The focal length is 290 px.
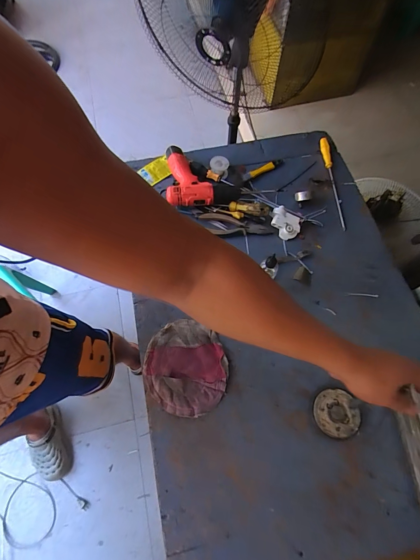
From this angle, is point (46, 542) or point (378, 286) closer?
point (378, 286)

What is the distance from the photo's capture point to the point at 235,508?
0.53 meters

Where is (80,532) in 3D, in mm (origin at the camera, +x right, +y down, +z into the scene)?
(-464, 904, 1046)

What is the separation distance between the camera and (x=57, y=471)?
3.586ft

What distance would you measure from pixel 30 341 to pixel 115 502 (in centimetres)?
92.9

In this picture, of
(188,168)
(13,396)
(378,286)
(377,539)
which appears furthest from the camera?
(188,168)

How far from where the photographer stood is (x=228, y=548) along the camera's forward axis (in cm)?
50.8

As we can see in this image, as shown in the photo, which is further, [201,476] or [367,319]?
[367,319]

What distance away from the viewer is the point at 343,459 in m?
0.54

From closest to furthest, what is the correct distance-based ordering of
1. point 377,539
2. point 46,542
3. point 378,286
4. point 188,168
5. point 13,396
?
1. point 13,396
2. point 377,539
3. point 378,286
4. point 188,168
5. point 46,542

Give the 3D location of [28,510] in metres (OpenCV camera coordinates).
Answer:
(-0.659, 0.837, 1.059)

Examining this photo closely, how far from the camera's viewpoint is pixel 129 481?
1.09 meters

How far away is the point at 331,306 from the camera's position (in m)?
0.70

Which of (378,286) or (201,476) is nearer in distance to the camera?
(201,476)

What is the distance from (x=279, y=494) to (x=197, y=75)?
108.8cm

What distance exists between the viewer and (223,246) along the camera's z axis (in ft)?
0.99

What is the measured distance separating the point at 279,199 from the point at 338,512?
68.8 cm

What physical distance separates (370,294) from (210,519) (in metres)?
0.57

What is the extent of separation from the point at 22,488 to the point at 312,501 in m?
1.10

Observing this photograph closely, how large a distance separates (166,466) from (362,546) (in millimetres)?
379

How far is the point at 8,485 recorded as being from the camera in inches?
42.90

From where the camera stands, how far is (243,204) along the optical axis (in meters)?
0.74

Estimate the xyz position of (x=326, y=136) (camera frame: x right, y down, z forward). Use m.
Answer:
(0.350, -0.432, 0.879)
